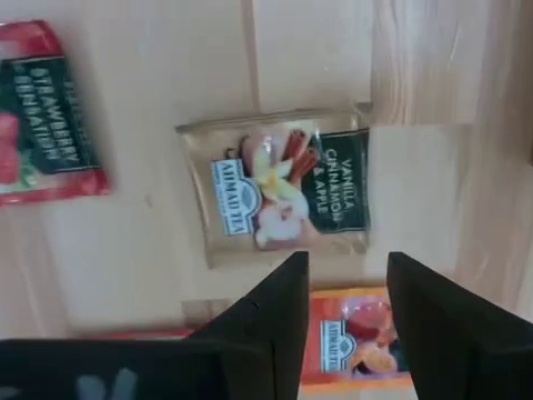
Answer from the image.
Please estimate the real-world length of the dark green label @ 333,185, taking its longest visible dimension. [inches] ~1.7 in.
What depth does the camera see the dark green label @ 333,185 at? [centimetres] ~15.0 cm.
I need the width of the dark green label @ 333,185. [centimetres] ~2.6 cm.
